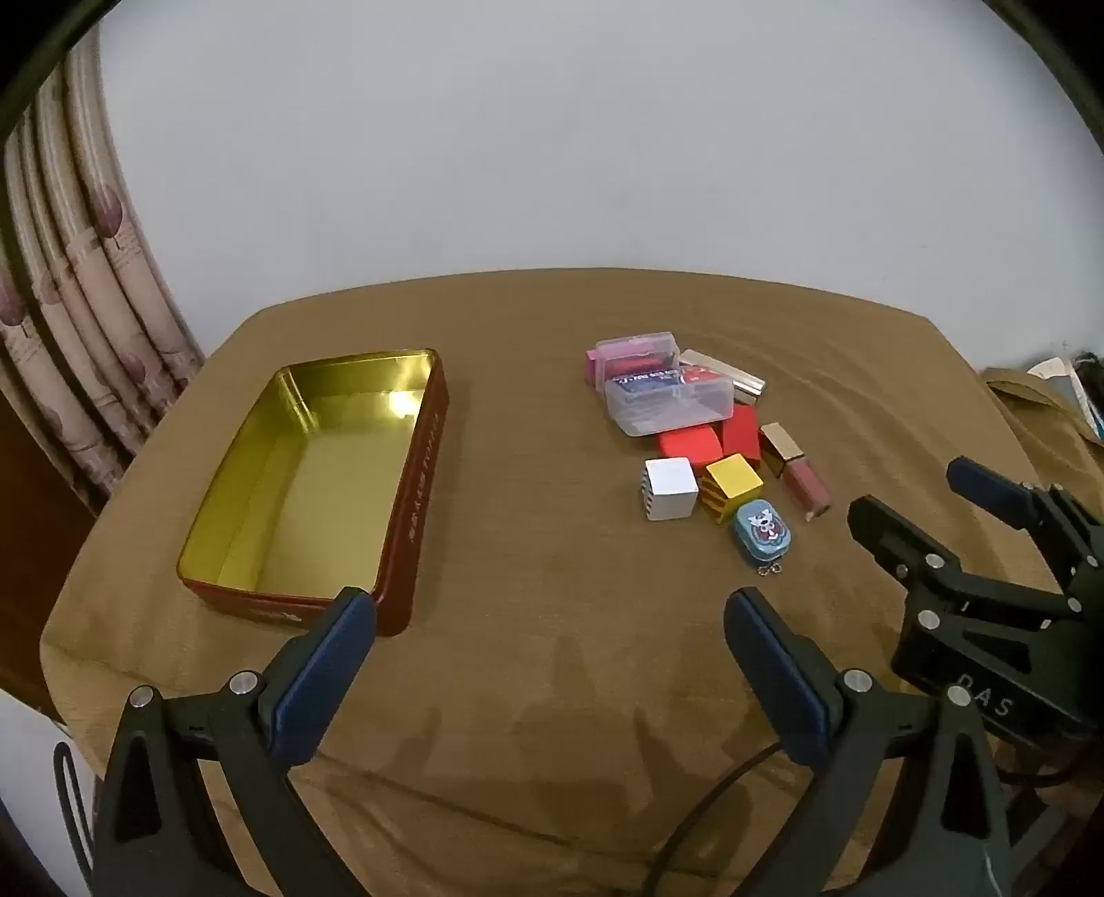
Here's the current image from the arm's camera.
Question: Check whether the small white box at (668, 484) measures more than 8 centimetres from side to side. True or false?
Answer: false

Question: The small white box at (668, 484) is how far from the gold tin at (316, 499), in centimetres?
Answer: 27.4 centimetres or so.

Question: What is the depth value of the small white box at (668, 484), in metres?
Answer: Around 0.262 metres.

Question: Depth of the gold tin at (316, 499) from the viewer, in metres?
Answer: About 0.305 metres from the camera.

